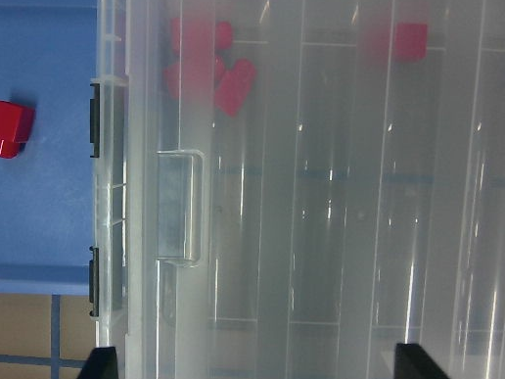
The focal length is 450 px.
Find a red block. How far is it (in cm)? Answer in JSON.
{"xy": [10, 125], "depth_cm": 46.7}
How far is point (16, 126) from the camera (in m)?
0.468
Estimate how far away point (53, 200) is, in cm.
50.3
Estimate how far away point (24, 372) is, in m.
0.531
